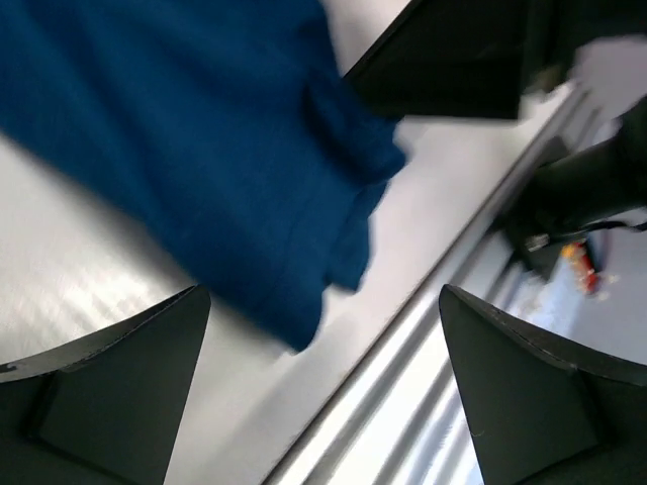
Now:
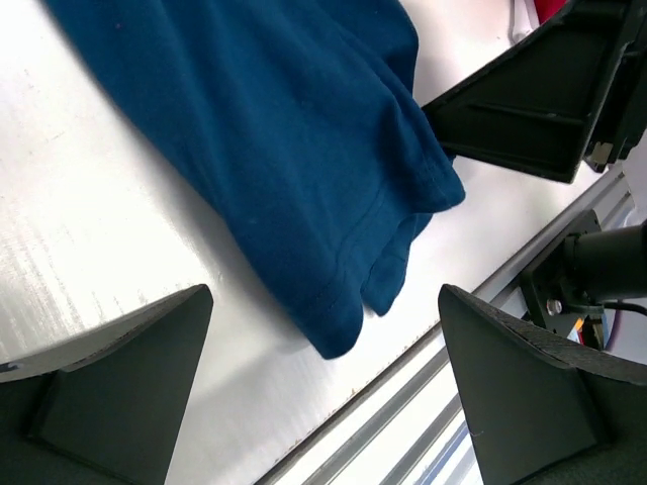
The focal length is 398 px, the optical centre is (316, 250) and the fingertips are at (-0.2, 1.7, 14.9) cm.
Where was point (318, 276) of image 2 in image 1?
[269, 271]
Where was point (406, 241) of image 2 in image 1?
[365, 215]
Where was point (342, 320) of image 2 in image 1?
[300, 313]
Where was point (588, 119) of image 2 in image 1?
[524, 47]
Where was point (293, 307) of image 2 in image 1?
[248, 309]
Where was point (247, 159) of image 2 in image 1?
[166, 172]
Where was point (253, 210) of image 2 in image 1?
[183, 223]
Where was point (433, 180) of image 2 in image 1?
[367, 150]
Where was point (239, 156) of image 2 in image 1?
[156, 171]
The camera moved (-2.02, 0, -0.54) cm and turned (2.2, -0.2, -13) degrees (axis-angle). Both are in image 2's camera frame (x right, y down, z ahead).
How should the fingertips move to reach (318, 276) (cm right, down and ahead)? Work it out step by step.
In image 1: (269, 271)
Lens distortion: small
Without the rotation = (269, 271) rotated by (-2.2, 0.2, 13) degrees = (265, 275)
Shift in x = 265 − 318 = -53 px
Pixels from centre = 265 − 316 = -51 px
Depth = (focal length × move right − pixels from centre × move ahead) ÷ shift = (398 × (-2.02) − (-51) × (-0.54)) ÷ (-53) = (-803.96 − 27.54) ÷ (-53) = -831.5 ÷ (-53) = 15.7 cm
Right of the camera = (x − centre x) × depth ÷ focal length = (318 − 316) × 15.7 ÷ 398 = 0.1 cm
Down from the camera = (y − centre y) × depth ÷ focal length = (276 − 250) × 15.7 ÷ 398 = 1.0 cm
Offset = (right, down, depth) − fingertips = (0.1, 1.0, 15.7) − (-0.2, 1.7, 14.9) = (0.3, -0.7, 0.8) cm
Between the fingers? maybe
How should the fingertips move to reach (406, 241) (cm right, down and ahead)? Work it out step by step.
In image 1: (365, 215)
Lens distortion: small
Without the rotation = (365, 215) rotated by (-2.2, 0.2, 13) degrees = (371, 242)
Shift in x = 371 − 406 = -35 px
Pixels from centre = 371 − 316 = 55 px
Depth = (focal length × move right − pixels from centre × move ahead) ÷ shift = (398 × (-2.02) − 55 × (-0.54)) ÷ (-35) = (-803.96 − (-29.7)) ÷ (-35) = -774.26 ÷ (-35) = 22.1 cm
Right of the camera = (x − centre x) × depth ÷ focal length = (406 − 316) × 22.1 ÷ 398 = 5.0 cm
Down from the camera = (y − centre y) × depth ÷ focal length = (241 − 250) × 22.1 ÷ 398 = -0.5 cm
Offset = (right, down, depth) − fingertips = (5.0, -0.5, 22.1) − (-0.2, 1.7, 14.9) = (5.2, -2.2, 7.2) cm
Between the fingers? no
